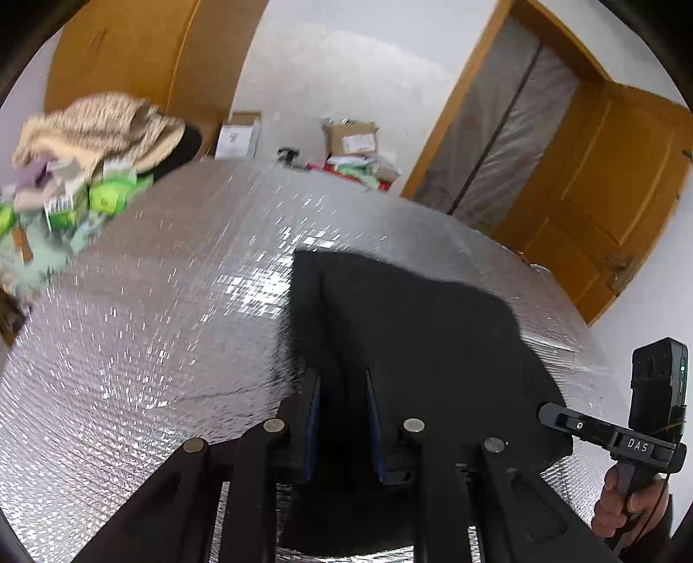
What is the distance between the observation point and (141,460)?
0.097 m

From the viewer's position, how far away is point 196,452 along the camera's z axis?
6.0 centimetres

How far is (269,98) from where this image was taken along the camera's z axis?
93.1 centimetres

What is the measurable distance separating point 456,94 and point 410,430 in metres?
1.370

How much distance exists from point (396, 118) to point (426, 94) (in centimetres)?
19.6

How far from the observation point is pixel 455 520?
0.039m

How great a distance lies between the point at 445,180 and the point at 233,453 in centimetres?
172.7

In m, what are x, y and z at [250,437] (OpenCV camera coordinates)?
(-0.028, 0.040, 0.069)

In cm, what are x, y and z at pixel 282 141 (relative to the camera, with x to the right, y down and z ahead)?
(-29.3, -77.7, 108.6)

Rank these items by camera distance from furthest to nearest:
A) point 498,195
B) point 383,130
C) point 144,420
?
point 498,195 → point 383,130 → point 144,420

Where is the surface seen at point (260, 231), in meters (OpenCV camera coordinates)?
(-0.089, -0.077, 0.268)

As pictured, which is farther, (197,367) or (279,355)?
(279,355)

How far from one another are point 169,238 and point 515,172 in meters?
1.880

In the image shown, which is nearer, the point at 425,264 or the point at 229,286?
the point at 229,286

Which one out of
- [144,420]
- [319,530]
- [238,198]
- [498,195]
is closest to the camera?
[319,530]

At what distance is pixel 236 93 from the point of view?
2.927 ft

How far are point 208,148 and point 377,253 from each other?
1.080 m

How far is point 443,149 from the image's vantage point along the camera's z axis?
129.4 cm

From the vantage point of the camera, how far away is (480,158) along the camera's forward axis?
4.270 ft

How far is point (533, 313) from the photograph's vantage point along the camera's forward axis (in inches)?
15.35

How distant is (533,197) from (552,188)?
0.563 feet

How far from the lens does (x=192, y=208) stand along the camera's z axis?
25.9 centimetres

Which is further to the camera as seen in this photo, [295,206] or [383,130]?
[383,130]
